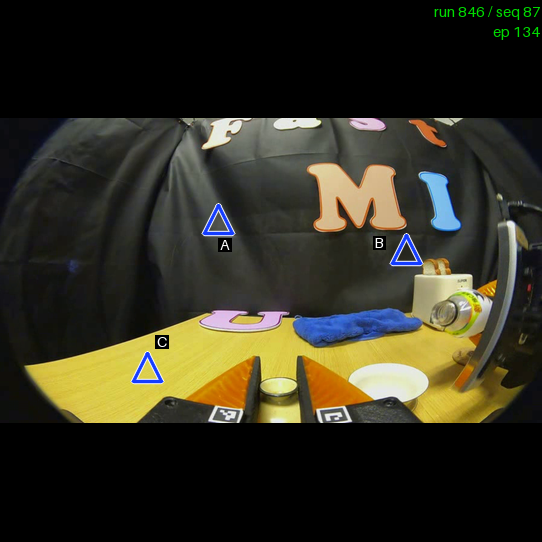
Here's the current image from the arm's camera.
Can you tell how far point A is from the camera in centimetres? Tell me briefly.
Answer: It's about 71.4 cm away.
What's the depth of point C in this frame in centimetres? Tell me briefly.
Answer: Close to 23.1 cm.
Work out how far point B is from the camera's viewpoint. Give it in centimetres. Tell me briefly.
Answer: Estimated at 56.1 cm.
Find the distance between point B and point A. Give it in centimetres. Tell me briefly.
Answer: My estimate is 71.1 cm.
